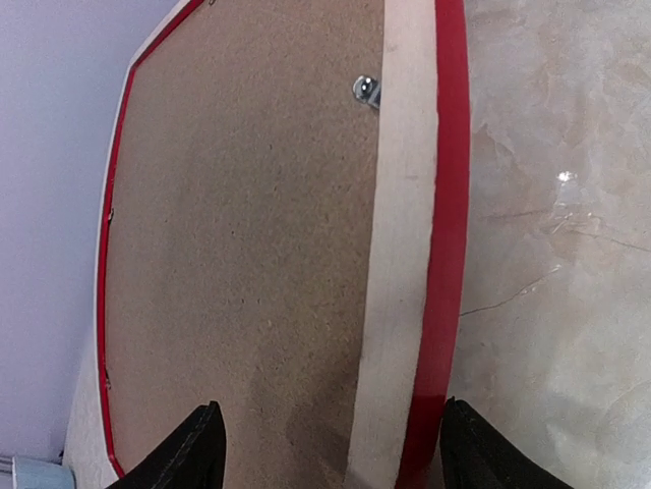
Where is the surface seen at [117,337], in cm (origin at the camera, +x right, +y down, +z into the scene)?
(-17.9, 7.9, 26.6)

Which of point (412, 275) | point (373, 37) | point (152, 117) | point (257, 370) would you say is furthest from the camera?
point (152, 117)

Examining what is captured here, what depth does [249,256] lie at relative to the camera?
143mm

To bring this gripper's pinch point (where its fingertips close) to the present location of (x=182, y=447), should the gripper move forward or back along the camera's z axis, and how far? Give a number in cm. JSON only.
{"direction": "back", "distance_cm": 2.5}

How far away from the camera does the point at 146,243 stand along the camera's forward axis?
8.74 inches

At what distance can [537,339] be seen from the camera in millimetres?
124

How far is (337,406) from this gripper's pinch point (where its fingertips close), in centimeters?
1.4

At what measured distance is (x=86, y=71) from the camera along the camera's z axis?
1.404 feet

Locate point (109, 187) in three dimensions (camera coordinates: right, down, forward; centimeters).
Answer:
(-20.8, -5.5, 29.9)

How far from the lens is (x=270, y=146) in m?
0.14

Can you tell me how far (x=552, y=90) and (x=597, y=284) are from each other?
0.10m

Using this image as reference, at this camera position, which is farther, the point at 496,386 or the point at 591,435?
the point at 496,386

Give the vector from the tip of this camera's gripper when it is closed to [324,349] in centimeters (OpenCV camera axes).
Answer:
(-0.2, -1.7, 1.9)

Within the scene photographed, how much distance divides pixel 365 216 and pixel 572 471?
12.4 cm

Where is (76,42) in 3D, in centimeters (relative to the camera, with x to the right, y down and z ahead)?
(-38.7, -31.5, 40.0)

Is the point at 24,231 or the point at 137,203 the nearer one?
the point at 137,203

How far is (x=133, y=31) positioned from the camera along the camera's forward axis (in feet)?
1.49

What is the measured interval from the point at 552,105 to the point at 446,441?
0.16 m

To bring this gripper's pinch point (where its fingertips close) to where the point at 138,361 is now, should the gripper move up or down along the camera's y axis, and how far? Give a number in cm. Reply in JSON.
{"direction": "down", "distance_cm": 3.4}

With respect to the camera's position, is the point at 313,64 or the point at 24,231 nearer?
the point at 313,64

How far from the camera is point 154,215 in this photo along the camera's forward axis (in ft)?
0.71

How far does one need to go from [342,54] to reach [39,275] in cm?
59.4

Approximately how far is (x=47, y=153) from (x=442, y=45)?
1.903ft

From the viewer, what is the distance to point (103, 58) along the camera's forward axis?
0.44 metres

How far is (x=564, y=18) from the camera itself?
153 millimetres

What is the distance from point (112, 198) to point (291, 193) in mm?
254

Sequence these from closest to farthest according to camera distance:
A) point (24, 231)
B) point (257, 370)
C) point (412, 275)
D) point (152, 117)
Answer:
point (412, 275) < point (257, 370) < point (152, 117) < point (24, 231)
